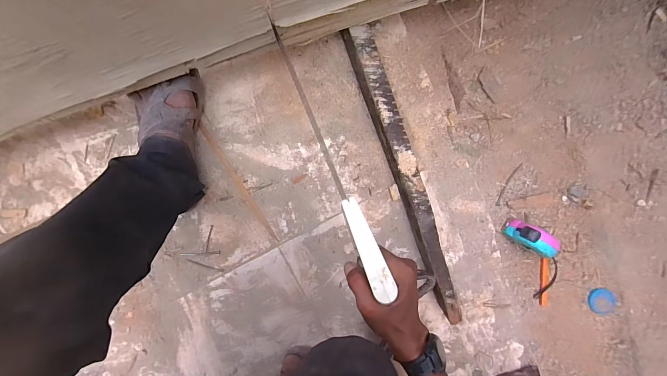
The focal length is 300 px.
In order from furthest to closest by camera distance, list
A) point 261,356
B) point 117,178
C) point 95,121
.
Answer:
point 261,356
point 95,121
point 117,178

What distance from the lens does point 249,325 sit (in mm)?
564

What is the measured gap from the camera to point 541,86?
584 millimetres

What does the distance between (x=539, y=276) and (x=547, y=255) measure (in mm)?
103

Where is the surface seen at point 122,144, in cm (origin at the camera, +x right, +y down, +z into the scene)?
(-37.1, -7.7, 52.4)

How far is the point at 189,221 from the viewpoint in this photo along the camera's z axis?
541 millimetres

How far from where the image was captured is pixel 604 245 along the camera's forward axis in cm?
60.7

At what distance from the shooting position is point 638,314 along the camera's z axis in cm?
61.7

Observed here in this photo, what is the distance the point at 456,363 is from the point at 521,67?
23.71 inches

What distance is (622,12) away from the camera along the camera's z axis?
0.581 m

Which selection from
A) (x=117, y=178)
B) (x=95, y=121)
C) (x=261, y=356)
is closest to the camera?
(x=117, y=178)

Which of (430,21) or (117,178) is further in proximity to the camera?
(430,21)

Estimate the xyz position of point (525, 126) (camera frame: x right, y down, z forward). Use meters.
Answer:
(0.380, -0.122, 0.590)

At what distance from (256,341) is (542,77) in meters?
0.752

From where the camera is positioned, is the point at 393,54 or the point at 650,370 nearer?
the point at 393,54

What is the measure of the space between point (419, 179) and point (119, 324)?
1.959ft

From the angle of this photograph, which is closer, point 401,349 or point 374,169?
point 401,349

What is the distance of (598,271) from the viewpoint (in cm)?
61.7

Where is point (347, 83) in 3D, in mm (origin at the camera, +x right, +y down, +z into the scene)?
(27, -190, 546)

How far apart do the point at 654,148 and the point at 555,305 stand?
14.61 inches

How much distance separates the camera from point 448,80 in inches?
22.19

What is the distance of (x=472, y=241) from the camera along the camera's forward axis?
0.590 m

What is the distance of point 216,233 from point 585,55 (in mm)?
785
